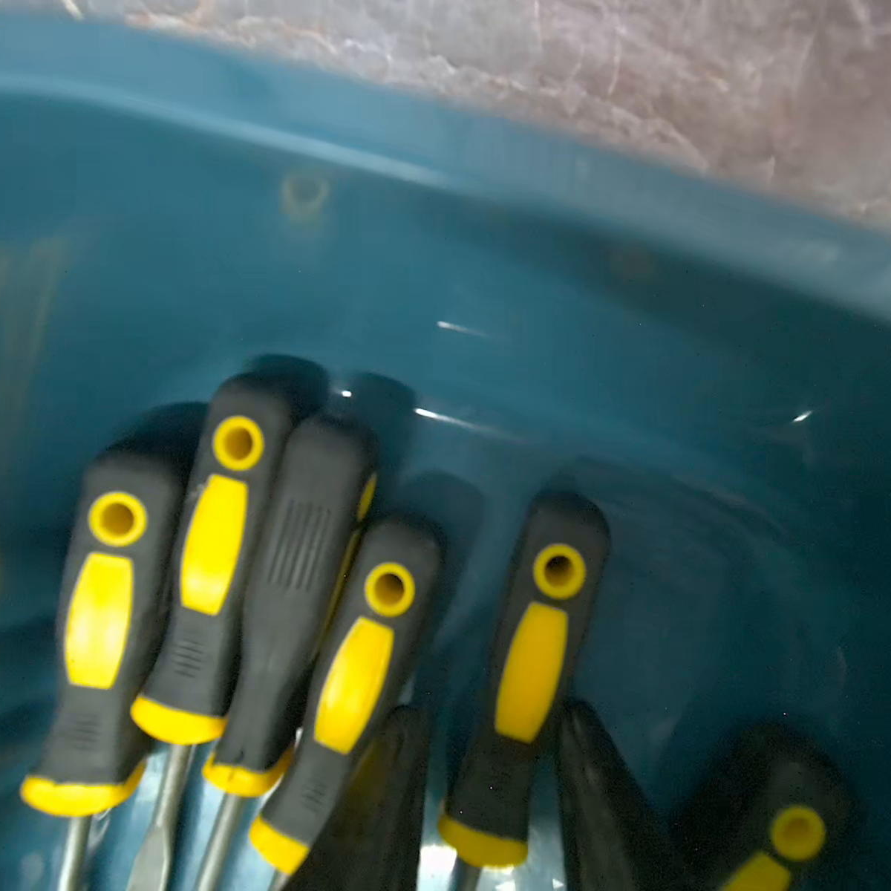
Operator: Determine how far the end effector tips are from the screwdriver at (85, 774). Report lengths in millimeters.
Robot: 72mm.
